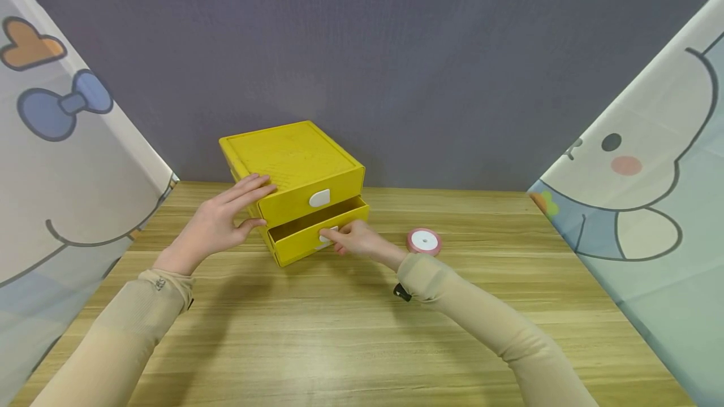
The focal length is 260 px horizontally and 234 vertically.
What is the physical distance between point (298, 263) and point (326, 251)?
0.219 ft

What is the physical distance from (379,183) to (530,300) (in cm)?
45.5

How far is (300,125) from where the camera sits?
1.699 ft

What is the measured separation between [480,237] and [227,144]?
589 mm

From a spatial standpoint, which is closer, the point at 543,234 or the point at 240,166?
the point at 240,166

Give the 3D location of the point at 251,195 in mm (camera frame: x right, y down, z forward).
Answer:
(-155, -12, 350)

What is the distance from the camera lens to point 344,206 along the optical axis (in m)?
0.500

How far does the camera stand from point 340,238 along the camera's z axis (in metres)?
0.419

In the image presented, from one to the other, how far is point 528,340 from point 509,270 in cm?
30.0

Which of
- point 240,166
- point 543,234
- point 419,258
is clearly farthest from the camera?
point 543,234

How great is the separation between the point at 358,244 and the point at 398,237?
23.1 centimetres

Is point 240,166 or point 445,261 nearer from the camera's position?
point 240,166

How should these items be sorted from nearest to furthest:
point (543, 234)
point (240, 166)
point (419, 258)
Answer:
point (419, 258) < point (240, 166) < point (543, 234)

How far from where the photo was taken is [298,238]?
424 mm

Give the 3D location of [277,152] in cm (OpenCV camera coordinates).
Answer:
(-15.3, -9.9, 45.1)

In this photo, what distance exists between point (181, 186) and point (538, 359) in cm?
80.4

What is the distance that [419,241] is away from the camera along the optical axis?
22.75 inches

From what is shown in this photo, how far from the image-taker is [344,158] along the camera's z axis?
0.452 metres

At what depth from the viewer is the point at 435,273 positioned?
344 mm

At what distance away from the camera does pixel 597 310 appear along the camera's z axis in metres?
0.506

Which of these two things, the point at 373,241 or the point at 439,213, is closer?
the point at 373,241

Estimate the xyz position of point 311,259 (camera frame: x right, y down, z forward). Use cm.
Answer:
(-11.3, 13.2, 54.2)

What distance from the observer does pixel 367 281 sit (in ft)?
1.685
